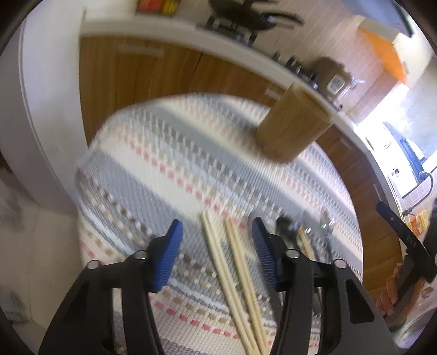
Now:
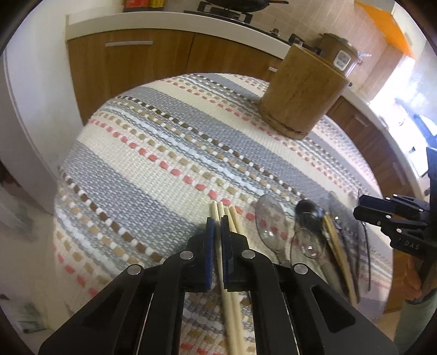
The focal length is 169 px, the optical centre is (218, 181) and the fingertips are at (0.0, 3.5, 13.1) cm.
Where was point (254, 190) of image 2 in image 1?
[246, 206]
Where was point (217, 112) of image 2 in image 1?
[221, 136]
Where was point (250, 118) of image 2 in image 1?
[247, 143]
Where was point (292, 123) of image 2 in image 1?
[281, 150]
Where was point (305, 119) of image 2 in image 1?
[292, 148]
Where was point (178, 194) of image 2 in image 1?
[191, 206]
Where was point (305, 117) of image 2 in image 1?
[292, 147]
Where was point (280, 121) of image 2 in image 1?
[271, 147]
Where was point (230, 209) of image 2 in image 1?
[228, 219]
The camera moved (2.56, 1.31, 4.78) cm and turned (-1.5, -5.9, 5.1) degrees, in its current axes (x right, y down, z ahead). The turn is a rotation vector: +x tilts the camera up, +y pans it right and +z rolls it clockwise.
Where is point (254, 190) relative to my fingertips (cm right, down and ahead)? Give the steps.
Match in image 1: (246, 206)
Lens distortion: small
Without the rotation = (246, 206) rotated by (1.5, 5.9, -5.1) degrees = (266, 199)
Disparity in x = 266 - 254 = 12 px
Pixels from centre = 266 - 218 = 48 px
Depth = (focal length * move right - pixels from centre * move ahead) / disparity = (169 * 2.56 - 48 * 4.78) / 12 = (432.64 - 229.44) / 12 = 203.2 / 12 = 16.9 cm
Right of the camera = (x - centre x) * depth / focal length = (254 - 218) * 16.9 / 169 = 3.6 cm
Down from the camera = (y - centre y) * depth / focal length = (190 - 181) * 16.9 / 169 = 0.9 cm
From the fingertips = (right, down, depth) - fingertips = (3.6, 0.9, 16.9) - (0.0, 3.5, 13.1) = (3.6, -2.6, 3.8) cm
Is that point where the fingertips would close? no
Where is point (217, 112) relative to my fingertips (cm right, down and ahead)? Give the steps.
Match in image 1: (221, 136)
Lens distortion: too large to triangulate
Estimated depth ≈ 21.0 cm
Right of the camera ≈ 0.0 cm
Down from the camera ≈ -9.1 cm
From the fingertips = (right, down, depth) - fingertips = (0.0, -9.1, 21.0) - (0.0, 3.5, 13.1) = (0.0, -12.6, 7.9) cm
Is that point where the fingertips would close? no
